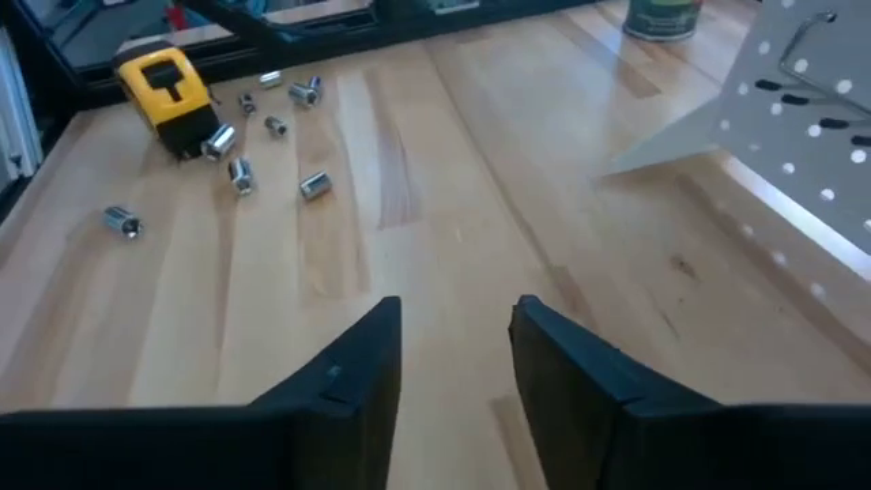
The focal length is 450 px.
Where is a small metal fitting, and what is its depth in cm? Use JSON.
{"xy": [119, 218], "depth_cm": 31.0}
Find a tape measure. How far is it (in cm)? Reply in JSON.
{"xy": [165, 87], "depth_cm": 34.3}
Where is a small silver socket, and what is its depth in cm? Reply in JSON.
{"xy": [219, 143], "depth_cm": 36.3}
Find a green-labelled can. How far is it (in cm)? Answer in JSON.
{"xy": [660, 19], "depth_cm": 41.3}
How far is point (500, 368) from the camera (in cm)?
21.7
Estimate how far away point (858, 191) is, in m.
0.224
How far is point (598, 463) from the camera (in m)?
0.065
